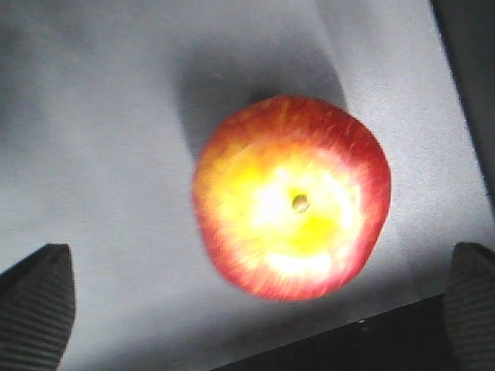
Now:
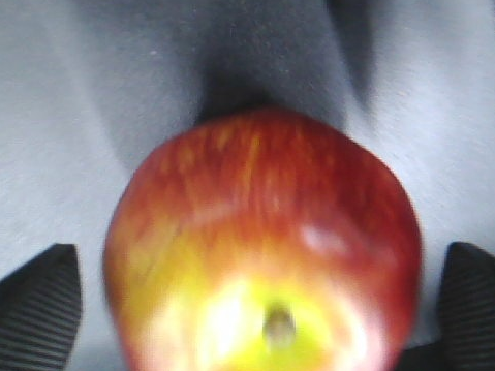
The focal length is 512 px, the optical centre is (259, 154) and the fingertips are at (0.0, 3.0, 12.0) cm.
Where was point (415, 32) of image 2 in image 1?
[388, 59]
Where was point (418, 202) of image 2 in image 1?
[399, 179]
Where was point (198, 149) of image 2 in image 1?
[252, 111]
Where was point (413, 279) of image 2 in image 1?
[383, 181]
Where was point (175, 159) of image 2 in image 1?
[238, 117]
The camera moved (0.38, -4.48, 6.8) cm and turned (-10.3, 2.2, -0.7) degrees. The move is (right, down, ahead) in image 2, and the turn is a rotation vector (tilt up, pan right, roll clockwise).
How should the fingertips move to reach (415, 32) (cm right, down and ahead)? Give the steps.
Same point in image 1: (388, 59)
Lens distortion: small
Without the rotation = (388, 59) rotated by (10.3, -2.2, 0.7) degrees = (375, -38)
Parallax in y = -38 - 32 = -70 px
Pixels from centre = -38 - 154 = -192 px
Depth = (focal length * move down - pixels from centre * move ahead) / parallax = (512 * (-4.48) - (-192) * 6.8) / (-70) = (-2293.76 - (-1305.6)) / (-70) = -988.16 / (-70) = 14.1 cm
Right of the camera = (x - centre x) * depth / focal length = (415 - 259) * 14.1 / 512 = 4.3 cm
Down from the camera = (y - centre y) * depth / focal length = (32 - 154) * 14.1 / 512 = -3.4 cm
From the fingertips = (right, down, depth) - fingertips = (4.3, -3.4, 14.1) - (0.0, 3.0, 12.0) = (4.3, -6.4, 2.1) cm
Between the fingers? no
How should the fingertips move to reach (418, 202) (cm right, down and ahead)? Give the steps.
Same point in image 1: (399, 179)
Lens distortion: small
Without the rotation = (399, 179) rotated by (10.3, -2.2, 0.7) degrees = (379, 88)
Parallax in y = 88 - 202 = -114 px
Pixels from centre = 88 - 154 = -66 px
Depth = (focal length * move down - pixels from centre * move ahead) / parallax = (512 * (-4.48) - (-66) * 6.8) / (-114) = (-2293.76 - (-448.8)) / (-114) = -1844.96 / (-114) = 16.2 cm
Right of the camera = (x - centre x) * depth / focal length = (418 - 259) * 16.2 / 512 = 5.0 cm
Down from the camera = (y - centre y) * depth / focal length = (202 - 154) * 16.2 / 512 = 1.5 cm
From the fingertips = (right, down, depth) - fingertips = (5.0, 1.5, 16.2) - (0.0, 3.0, 12.0) = (5.0, -1.5, 4.2) cm
Between the fingers? no
